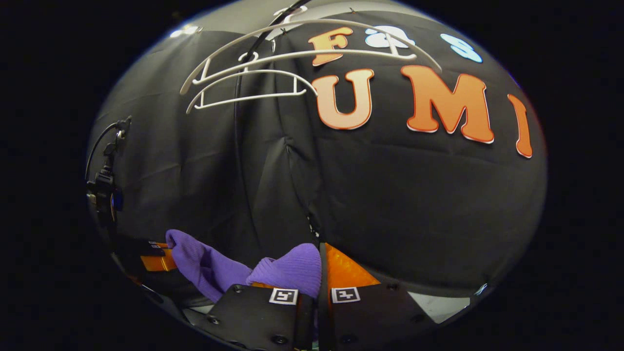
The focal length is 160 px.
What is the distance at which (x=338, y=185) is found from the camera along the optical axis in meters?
0.82

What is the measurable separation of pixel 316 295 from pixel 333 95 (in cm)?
73.9

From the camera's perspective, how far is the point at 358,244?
2.949 ft

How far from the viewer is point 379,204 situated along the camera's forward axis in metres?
0.69

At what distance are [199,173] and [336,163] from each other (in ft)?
2.50

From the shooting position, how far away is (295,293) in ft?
0.20

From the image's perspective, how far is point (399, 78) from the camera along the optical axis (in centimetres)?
40.0

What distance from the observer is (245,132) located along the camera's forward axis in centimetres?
80.2

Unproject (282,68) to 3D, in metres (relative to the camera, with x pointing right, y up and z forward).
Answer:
(-0.181, 0.727, 0.676)

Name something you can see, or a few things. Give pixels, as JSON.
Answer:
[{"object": "bare white plastic hangers", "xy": [243, 83]}]

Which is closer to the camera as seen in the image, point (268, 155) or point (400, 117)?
point (400, 117)

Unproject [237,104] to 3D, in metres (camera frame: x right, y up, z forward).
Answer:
(-0.432, 0.485, 0.718)

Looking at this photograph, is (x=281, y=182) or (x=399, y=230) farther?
(x=281, y=182)

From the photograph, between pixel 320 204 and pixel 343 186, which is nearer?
pixel 343 186

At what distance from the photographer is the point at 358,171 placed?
704 millimetres

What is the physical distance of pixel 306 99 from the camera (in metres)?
0.73

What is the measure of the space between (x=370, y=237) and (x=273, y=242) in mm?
705

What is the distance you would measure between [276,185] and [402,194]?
2.386 feet
